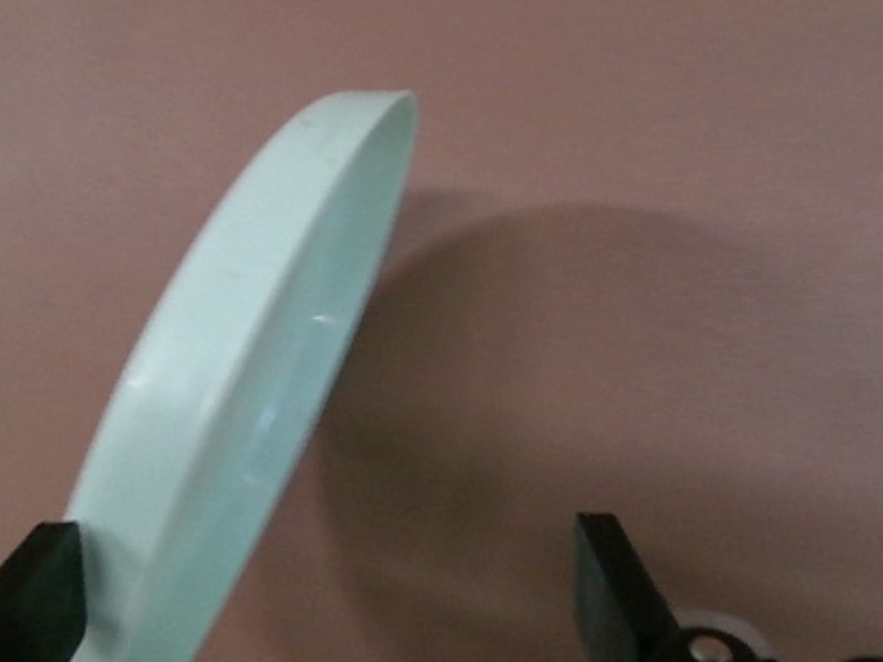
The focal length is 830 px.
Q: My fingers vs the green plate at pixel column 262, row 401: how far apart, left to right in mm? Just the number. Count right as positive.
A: -32
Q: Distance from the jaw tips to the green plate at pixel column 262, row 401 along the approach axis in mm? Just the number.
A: 115
